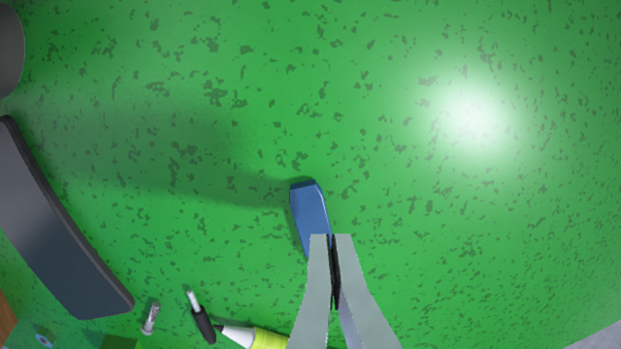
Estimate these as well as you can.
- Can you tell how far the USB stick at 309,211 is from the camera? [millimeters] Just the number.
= 145
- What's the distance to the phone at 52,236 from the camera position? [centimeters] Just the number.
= 14.3
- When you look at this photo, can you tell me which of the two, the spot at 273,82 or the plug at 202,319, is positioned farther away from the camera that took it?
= plug at 202,319
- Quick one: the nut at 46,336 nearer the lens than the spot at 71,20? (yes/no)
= No
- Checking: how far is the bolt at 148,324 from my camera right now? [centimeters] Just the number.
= 17.7
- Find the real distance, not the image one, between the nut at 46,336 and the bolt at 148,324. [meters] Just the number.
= 0.142
